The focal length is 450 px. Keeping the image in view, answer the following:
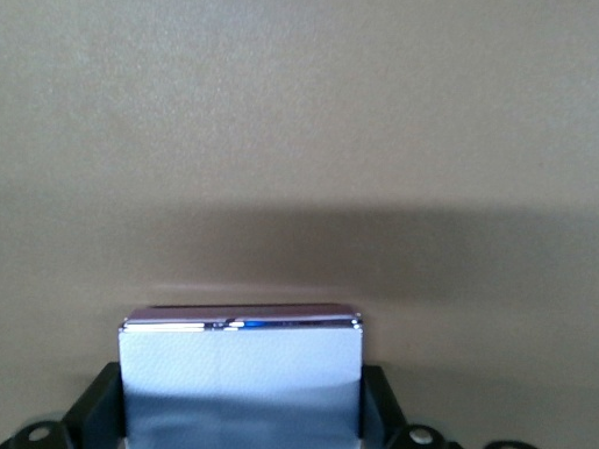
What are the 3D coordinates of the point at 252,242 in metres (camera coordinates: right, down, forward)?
(-0.016, 0.006, 0.149)

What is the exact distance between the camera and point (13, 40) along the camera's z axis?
0.139 m

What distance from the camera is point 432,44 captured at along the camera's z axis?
5.54 inches

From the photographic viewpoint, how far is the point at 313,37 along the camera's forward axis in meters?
0.140

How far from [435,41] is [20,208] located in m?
0.146

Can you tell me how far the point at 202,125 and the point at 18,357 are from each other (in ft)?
0.344

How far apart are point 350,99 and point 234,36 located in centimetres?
4.2

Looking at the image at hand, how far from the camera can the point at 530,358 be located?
15.6 centimetres

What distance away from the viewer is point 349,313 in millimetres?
143

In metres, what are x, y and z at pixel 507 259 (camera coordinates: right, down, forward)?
(0.068, 0.012, 0.151)

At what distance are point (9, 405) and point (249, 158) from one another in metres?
0.123

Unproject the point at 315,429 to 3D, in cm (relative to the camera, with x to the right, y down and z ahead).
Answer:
(0.5, 6.3, 13.8)

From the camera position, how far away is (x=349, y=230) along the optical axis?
149 mm

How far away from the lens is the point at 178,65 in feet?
0.462

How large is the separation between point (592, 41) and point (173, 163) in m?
0.136

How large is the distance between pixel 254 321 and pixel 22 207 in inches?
3.44

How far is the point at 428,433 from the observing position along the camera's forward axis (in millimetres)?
110

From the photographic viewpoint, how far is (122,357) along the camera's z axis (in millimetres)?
133
